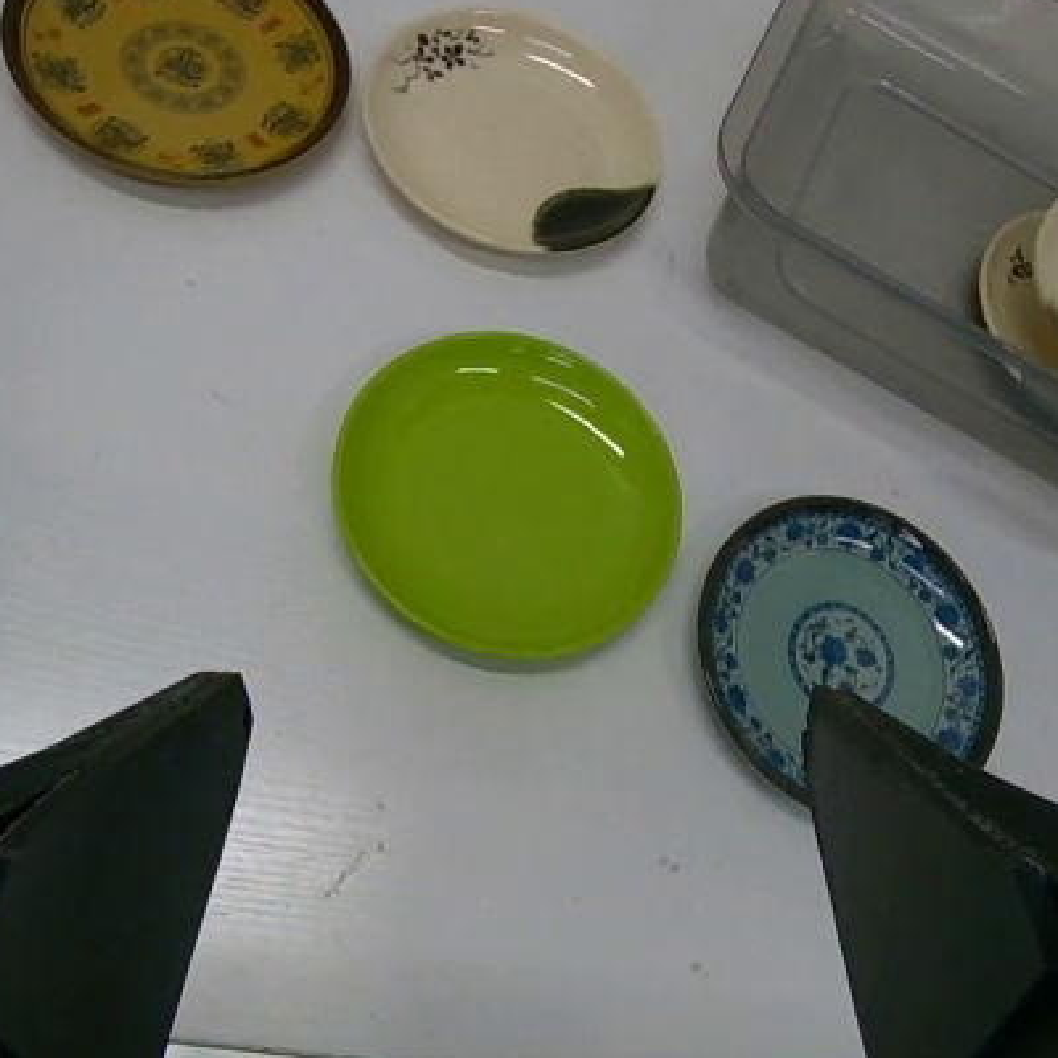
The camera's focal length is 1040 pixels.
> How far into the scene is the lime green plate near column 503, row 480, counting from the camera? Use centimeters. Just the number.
45.1
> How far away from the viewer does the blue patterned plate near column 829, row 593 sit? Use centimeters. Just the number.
47.7
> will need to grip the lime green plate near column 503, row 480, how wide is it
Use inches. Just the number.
5.9
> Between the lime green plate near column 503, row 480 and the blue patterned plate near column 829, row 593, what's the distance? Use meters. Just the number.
0.158
